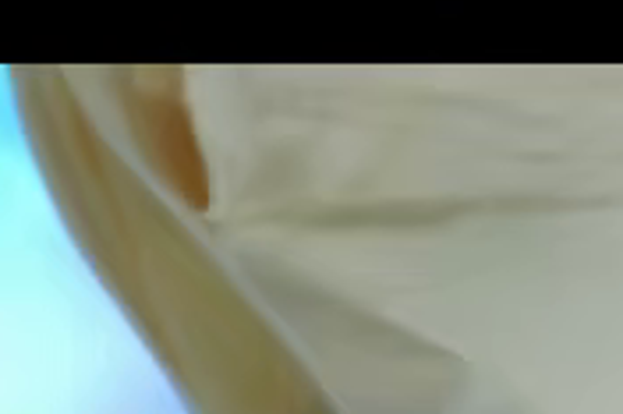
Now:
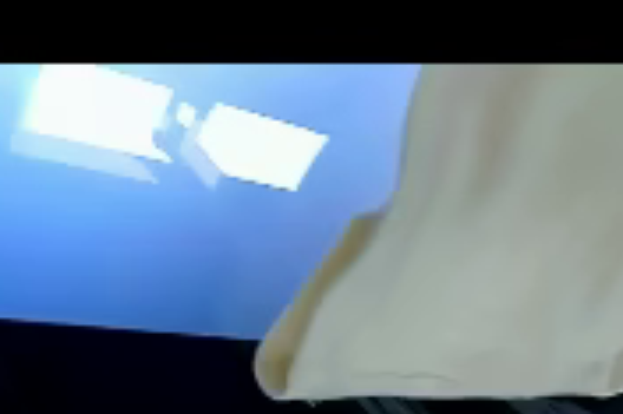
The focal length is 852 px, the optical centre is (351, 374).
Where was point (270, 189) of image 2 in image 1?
out of view
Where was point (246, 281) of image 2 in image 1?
out of view
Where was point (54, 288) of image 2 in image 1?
out of view
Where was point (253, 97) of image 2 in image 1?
out of view
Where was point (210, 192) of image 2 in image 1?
out of view
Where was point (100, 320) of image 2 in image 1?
out of view
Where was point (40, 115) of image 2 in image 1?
out of view
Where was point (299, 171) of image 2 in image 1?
out of view
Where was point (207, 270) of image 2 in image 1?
out of view
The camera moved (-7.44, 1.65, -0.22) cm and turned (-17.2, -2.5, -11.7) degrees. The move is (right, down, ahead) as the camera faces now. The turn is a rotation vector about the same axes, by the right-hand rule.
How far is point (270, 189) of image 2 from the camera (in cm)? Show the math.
Match in image 1: out of view, so can't triangulate
Depth by eye ~ 22.0 cm
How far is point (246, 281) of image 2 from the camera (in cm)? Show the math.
Match in image 1: out of view, so can't triangulate
Depth by eye ~ 23.3 cm
